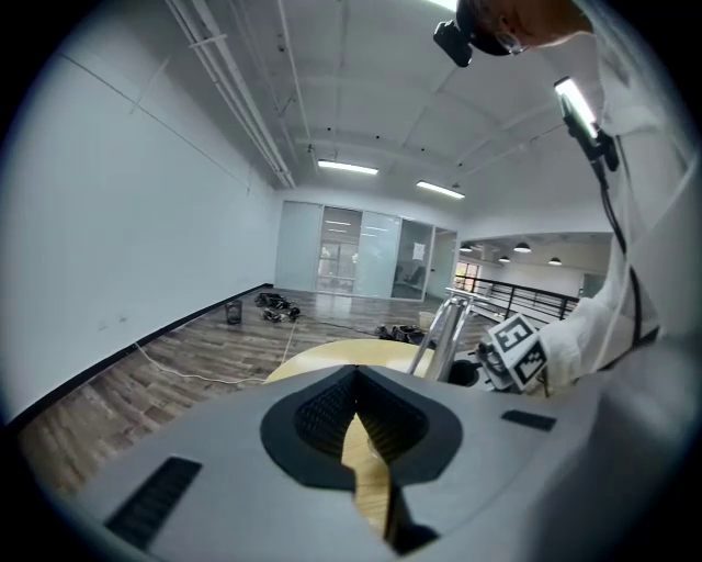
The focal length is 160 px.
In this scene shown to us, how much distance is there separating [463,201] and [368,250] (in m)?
3.62

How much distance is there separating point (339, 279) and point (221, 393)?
3.91 meters

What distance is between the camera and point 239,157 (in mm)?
2191

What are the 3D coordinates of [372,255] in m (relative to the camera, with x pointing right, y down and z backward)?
(0.519, -0.731, -4.640)

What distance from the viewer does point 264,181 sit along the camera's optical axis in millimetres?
3313

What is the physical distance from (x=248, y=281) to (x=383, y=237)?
3.65 metres

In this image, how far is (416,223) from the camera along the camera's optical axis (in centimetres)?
467.0

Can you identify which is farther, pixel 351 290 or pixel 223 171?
pixel 351 290

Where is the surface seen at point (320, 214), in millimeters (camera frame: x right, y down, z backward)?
(-914, -1828, -4330)

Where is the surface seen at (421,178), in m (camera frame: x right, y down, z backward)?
(1.994, -3.031, -4.237)

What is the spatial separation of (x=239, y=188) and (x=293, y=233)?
194.6cm

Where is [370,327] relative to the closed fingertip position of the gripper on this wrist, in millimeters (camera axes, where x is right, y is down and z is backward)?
(249, 693, -2471)

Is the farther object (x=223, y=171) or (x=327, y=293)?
(x=327, y=293)

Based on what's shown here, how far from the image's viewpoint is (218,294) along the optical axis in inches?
91.39

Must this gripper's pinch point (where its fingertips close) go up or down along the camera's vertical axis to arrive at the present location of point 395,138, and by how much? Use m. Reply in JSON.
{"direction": "up", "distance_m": 3.273}

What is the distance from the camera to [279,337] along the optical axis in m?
1.84

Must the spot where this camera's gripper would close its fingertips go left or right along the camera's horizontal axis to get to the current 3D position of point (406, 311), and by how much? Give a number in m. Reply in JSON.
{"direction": "right", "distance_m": 1.216}

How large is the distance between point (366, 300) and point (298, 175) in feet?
13.21

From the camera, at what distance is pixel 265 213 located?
3.72 metres

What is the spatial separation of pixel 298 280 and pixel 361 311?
212.3cm

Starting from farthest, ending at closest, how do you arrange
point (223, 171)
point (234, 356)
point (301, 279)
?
point (301, 279), point (223, 171), point (234, 356)

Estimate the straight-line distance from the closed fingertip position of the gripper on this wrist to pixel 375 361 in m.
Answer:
0.39

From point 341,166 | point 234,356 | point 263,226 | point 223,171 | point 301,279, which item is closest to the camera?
point 234,356

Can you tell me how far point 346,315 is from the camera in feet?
9.89

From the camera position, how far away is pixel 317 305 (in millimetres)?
3382

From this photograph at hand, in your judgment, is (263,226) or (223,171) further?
(263,226)

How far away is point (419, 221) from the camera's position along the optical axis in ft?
15.14
